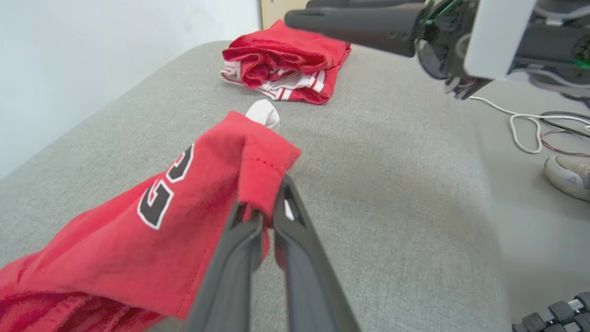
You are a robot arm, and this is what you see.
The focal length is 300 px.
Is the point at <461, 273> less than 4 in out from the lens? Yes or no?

no

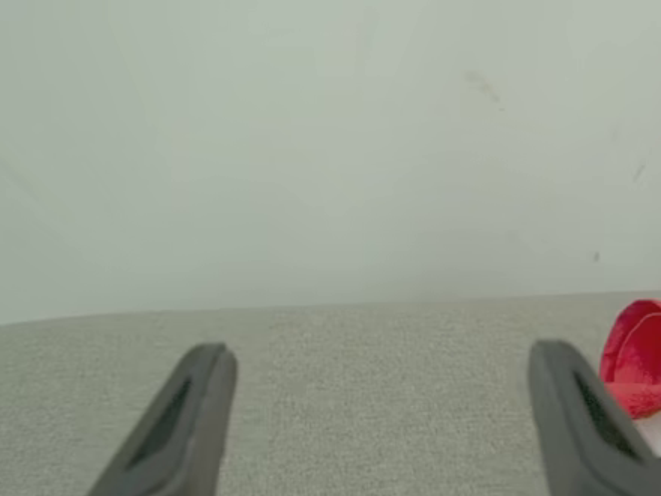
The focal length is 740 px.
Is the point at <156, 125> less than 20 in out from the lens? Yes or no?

no

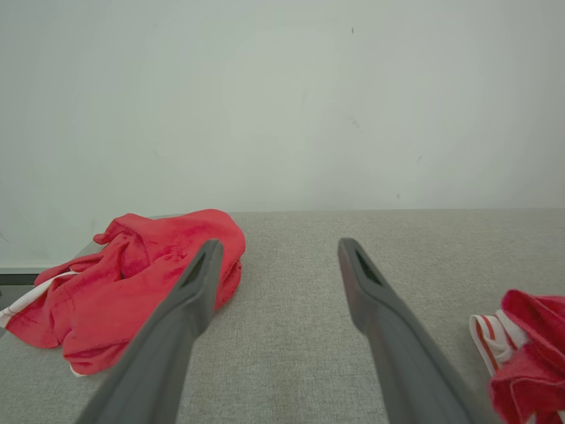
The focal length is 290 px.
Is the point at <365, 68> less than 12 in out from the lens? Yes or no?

no

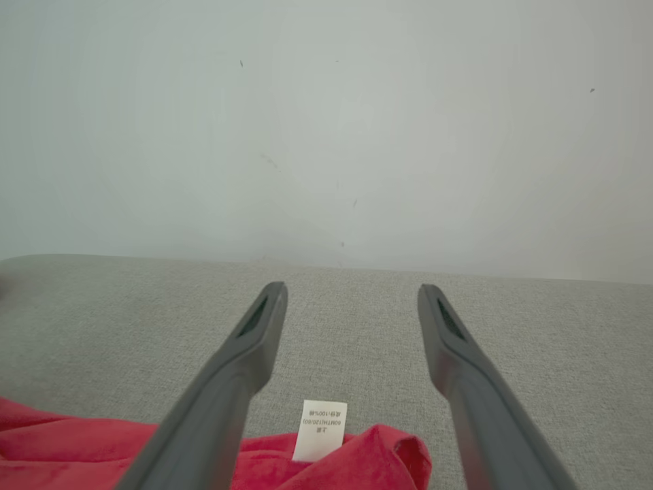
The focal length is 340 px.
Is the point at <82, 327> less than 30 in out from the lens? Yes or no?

yes

